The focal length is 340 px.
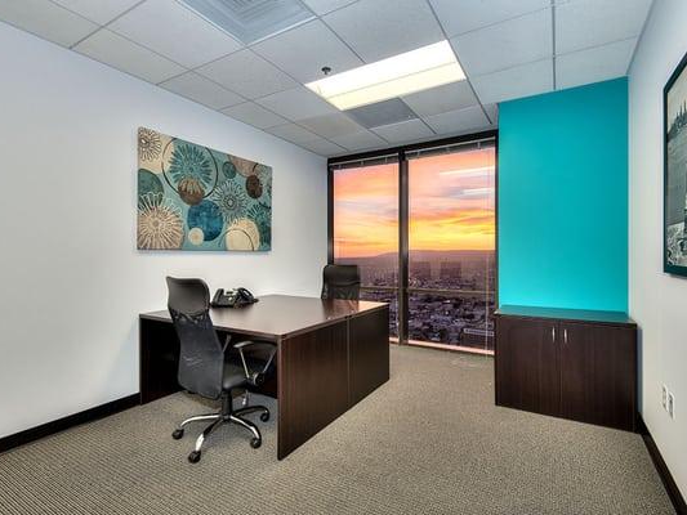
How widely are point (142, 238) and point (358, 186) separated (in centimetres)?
318

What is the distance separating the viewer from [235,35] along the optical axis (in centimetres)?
241

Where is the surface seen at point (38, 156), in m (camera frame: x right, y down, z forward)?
(-2.08, -0.69, 2.40)

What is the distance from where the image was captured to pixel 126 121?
2.91 m

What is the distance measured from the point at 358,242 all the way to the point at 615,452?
3789 mm

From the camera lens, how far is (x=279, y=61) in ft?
8.93

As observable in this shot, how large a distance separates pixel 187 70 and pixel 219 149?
91 cm

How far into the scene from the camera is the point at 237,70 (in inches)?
112

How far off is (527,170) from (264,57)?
8.31ft

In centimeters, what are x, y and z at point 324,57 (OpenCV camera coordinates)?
(-15, -154, 265)

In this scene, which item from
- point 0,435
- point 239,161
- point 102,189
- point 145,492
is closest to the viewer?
point 145,492

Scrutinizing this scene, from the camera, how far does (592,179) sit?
2.96 metres

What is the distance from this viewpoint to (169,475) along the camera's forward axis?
6.56ft

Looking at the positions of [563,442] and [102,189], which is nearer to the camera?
[563,442]

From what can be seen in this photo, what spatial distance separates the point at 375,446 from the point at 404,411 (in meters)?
0.57

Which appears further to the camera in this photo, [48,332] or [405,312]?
[405,312]

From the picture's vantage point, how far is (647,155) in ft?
7.42

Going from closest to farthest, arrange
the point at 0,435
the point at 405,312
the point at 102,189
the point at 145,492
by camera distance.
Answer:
the point at 145,492 → the point at 0,435 → the point at 102,189 → the point at 405,312

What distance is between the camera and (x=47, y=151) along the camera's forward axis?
8.02ft

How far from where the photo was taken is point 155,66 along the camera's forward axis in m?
2.80

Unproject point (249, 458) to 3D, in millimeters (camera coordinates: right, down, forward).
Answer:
(-582, 1253, 2155)

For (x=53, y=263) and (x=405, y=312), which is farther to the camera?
(x=405, y=312)

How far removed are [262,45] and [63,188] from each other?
1.76 meters
